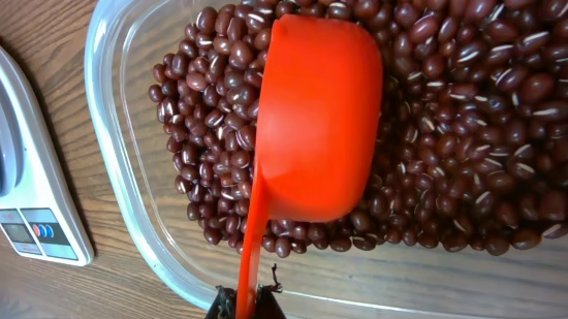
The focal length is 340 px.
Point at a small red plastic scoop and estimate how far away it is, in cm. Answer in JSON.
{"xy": [320, 99], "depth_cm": 8.6}
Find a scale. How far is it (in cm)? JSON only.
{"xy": [35, 213], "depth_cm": 30.9}
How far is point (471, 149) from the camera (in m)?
0.096
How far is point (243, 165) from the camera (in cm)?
12.3
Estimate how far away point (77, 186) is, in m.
0.293
